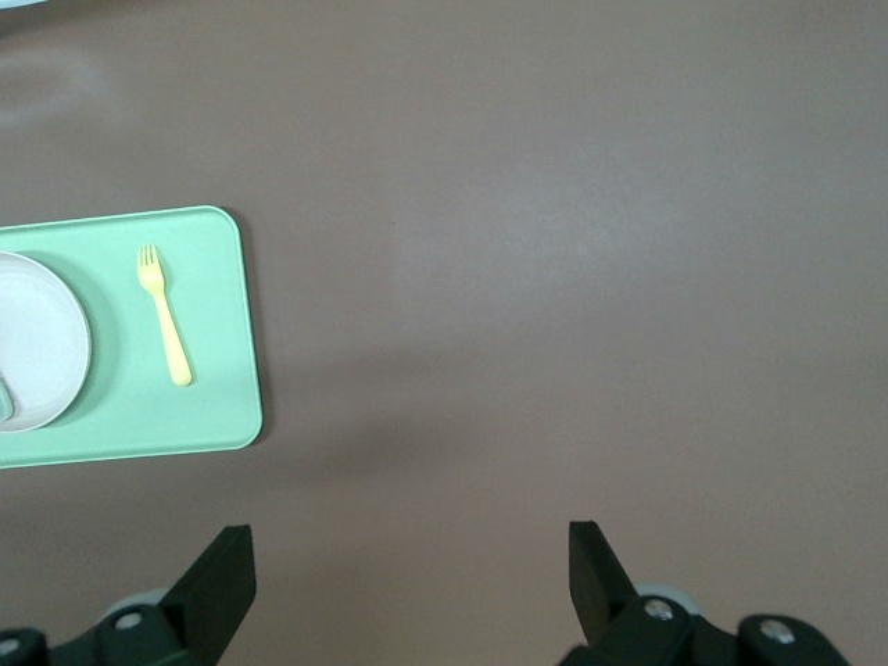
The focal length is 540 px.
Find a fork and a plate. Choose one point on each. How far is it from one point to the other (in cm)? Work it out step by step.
Fork: pixel (153, 283), depth ≈ 57.8 cm
Plate: pixel (45, 329), depth ≈ 58.9 cm
Gap in the image plane ≈ 13.7 cm
Depth gap = 58.9 − 57.8 = 1.1 cm
Distance = √(gap in the image plane² + depth gap²) = √(13.7² + 1.1²) = 13.7 cm
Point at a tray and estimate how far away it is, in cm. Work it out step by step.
Position in the image: (128, 412)
Edge pixels: (112, 216), (132, 457)
Size in the image = √((132 − 112)² + (457 − 216)²) = 242 px
Actual size ≈ 26.7 cm
Depth = focal length × actual size / size in the image = 540 × 26.7 / 242 = 59.6 cm
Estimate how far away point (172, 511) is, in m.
0.606
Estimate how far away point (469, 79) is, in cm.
54.7
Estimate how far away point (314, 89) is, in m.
0.555
